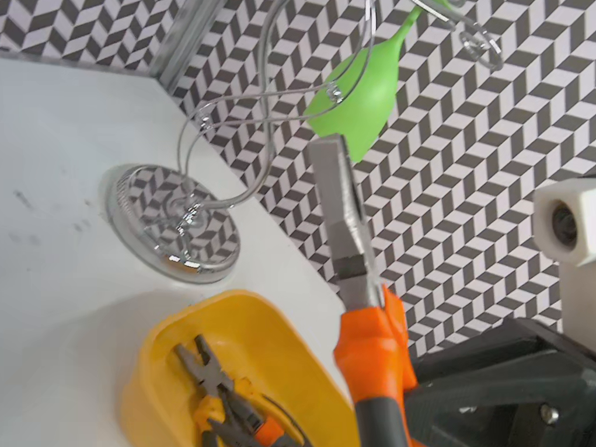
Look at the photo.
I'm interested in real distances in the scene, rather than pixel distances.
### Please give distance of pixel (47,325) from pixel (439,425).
29.4 cm

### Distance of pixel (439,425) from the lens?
15.8 cm

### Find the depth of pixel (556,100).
49.1 cm

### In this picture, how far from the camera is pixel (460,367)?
17.4 cm

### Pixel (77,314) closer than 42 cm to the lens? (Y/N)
Y

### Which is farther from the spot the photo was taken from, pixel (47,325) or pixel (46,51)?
pixel (46,51)

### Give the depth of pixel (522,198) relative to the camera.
52.9 cm

